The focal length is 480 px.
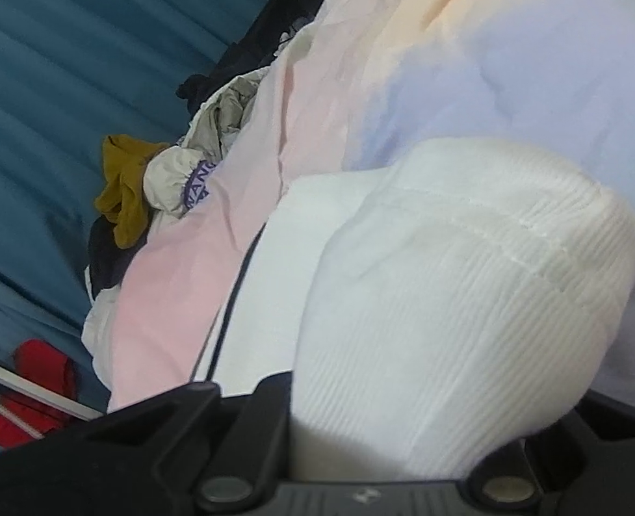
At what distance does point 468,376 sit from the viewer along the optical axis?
2.57 inches

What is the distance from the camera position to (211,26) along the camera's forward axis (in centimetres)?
136.5

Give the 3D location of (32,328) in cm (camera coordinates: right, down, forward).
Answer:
(-89.5, 22.4, 133.2)

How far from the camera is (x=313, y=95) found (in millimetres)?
350

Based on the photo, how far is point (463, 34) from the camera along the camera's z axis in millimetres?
228

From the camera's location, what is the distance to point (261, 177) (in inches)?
14.06

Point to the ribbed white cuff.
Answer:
(477, 300)

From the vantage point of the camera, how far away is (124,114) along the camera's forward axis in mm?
1335

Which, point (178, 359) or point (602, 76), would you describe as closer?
point (602, 76)

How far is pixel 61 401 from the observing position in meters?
1.175

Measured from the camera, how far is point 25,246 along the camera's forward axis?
4.230ft

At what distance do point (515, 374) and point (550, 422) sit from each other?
13mm

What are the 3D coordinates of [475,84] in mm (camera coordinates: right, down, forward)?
(72, -81, 208)

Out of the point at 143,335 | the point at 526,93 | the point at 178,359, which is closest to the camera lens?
the point at 526,93

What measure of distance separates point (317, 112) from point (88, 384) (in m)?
1.400

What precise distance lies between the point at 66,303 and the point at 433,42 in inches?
55.86

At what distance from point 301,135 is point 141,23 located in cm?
126.0

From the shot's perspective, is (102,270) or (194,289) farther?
(102,270)
